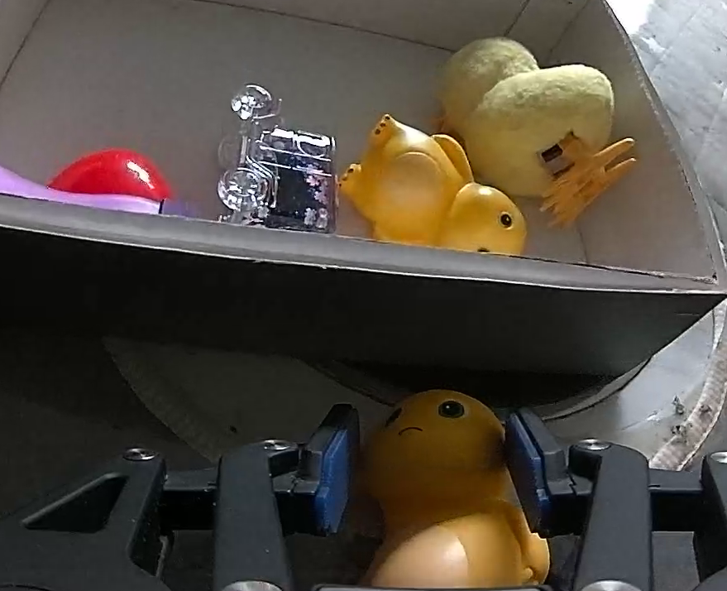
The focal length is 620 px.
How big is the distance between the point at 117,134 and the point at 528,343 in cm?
17.5

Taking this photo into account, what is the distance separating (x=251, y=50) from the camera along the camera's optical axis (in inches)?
10.63

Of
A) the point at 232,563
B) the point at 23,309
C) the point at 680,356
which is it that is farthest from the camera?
the point at 680,356

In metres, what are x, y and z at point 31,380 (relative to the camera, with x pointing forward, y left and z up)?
(0.178, 0.108, -0.028)

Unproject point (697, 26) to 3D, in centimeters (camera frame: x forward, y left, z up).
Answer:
(45.2, -29.4, 24.0)

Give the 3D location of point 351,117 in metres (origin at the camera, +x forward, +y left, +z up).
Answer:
(0.264, 0.006, 0.078)

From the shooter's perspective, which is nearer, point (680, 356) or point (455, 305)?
point (455, 305)

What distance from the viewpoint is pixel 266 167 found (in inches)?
7.97

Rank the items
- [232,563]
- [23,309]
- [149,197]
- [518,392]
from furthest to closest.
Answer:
1. [518,392]
2. [149,197]
3. [23,309]
4. [232,563]

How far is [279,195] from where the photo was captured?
201 mm

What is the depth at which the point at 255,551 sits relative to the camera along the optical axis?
0.239 ft

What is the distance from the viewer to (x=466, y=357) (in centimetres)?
20.4

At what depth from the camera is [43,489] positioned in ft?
0.532

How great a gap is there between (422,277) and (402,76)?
6.75 inches

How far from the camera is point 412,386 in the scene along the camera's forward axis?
21.1 centimetres

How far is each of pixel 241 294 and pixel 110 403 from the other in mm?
65

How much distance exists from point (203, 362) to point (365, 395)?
55mm

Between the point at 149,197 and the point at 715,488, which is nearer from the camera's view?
the point at 715,488

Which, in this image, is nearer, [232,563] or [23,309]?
[232,563]

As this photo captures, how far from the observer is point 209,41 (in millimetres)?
265

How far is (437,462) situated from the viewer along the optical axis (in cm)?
13.5

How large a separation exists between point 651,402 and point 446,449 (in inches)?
5.55

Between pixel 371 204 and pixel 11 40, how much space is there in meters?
0.176
